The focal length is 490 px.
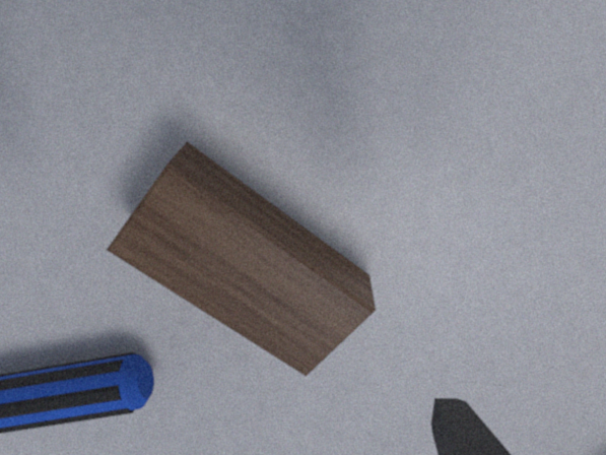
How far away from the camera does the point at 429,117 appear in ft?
0.456

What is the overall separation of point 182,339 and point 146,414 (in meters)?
0.041

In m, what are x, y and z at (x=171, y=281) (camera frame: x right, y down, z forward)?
(-0.038, 0.015, 0.140)

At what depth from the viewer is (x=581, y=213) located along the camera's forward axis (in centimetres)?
15.0

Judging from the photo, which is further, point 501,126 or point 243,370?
point 243,370

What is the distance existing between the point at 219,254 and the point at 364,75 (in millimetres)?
64

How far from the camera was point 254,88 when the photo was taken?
13.7 centimetres

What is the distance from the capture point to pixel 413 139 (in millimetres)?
142

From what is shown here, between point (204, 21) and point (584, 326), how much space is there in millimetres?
157

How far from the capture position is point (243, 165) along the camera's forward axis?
0.483 ft

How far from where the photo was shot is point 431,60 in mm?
132

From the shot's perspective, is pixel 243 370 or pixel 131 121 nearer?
pixel 131 121

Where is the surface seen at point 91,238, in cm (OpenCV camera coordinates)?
(-6.8, 0.3, 16.0)

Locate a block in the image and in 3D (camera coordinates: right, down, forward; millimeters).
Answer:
(244, 262), at (-16, 10, 137)

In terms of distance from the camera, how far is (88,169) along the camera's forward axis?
149 mm

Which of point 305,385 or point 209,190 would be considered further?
point 305,385

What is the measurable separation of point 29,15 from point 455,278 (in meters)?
0.147

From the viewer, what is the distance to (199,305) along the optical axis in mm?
143
